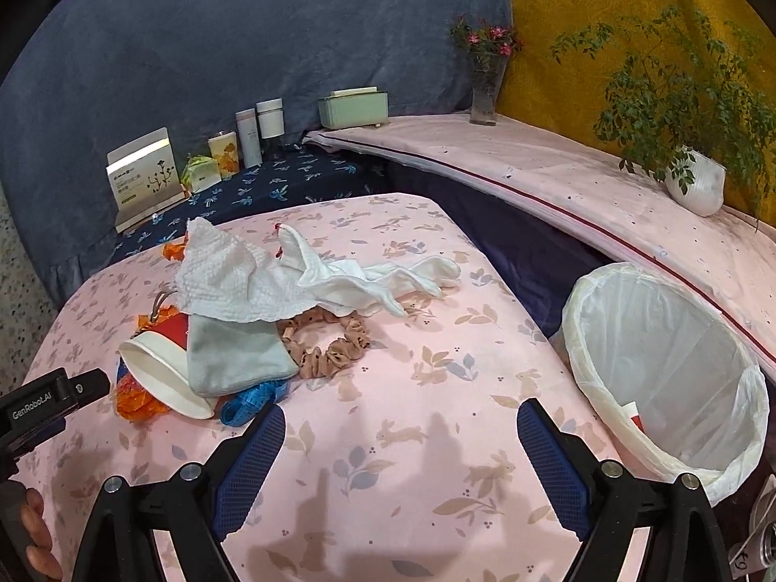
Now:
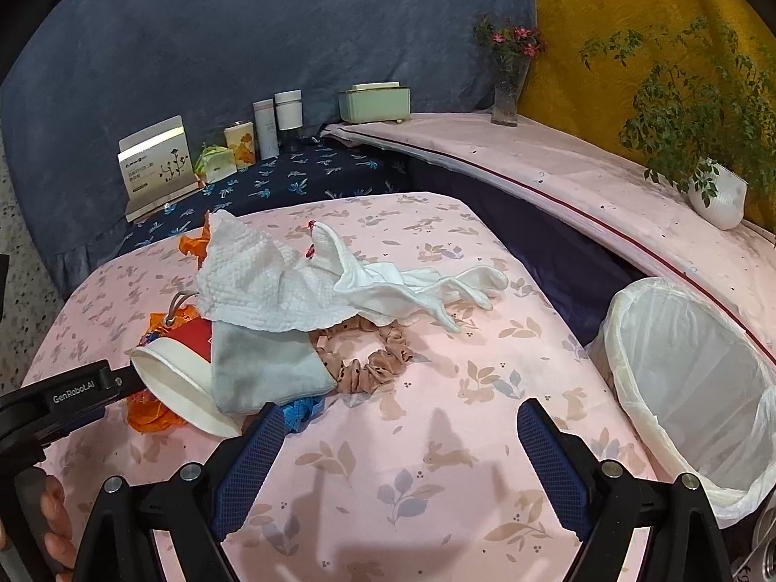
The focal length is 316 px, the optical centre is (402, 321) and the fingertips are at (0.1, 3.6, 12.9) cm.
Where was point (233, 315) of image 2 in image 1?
[206, 308]
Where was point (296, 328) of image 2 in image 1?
[261, 319]
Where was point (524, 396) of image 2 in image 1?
[477, 377]
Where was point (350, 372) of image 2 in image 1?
[311, 358]
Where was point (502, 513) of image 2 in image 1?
[452, 488]
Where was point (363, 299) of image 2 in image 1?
[324, 292]
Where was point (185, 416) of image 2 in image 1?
[168, 403]
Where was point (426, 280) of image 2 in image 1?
[384, 273]
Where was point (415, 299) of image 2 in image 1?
[364, 288]
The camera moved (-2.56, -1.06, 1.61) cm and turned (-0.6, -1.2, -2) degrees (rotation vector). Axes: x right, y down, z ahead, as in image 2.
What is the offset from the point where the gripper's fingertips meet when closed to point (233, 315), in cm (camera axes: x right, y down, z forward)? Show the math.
In image 1: (206, 308)
Lens distortion: too large to triangulate
Estimated depth ≈ 15.8 cm
Right of the camera ≈ -9.4 cm
Down from the camera ≈ -0.3 cm
Offset = (right, down, depth) - fingertips = (-9.4, -0.3, 15.8) - (0.1, 3.6, 12.9) = (-9.5, -3.9, 2.9) cm
Would closing now pinch that exact spot? no
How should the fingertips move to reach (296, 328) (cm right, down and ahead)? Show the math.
In image 1: (261, 319)
Lens distortion: too large to triangulate
Estimated depth ≈ 17.8 cm
Right of the camera ≈ -6.2 cm
Down from the camera ≈ 0.4 cm
Offset = (right, down, depth) - fingertips = (-6.2, 0.4, 17.8) - (0.1, 3.6, 12.9) = (-6.3, -3.2, 4.9) cm
Would closing now pinch that exact spot? no
